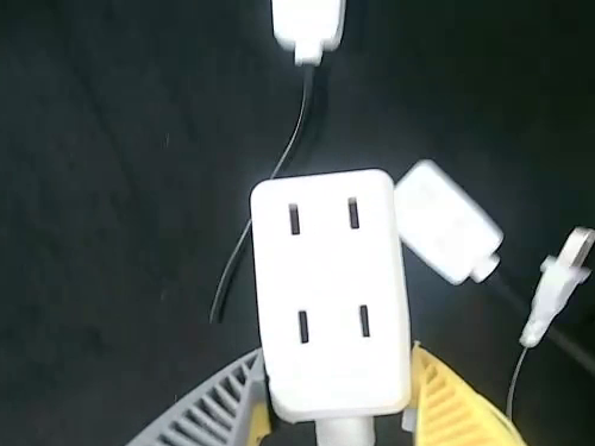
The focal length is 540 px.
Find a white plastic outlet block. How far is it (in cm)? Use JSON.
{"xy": [443, 225], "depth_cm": 22.9}
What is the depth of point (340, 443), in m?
0.118
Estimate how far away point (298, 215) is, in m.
0.119
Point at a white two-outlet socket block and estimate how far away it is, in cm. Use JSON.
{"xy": [332, 297], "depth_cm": 11.7}
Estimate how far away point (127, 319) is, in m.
0.274
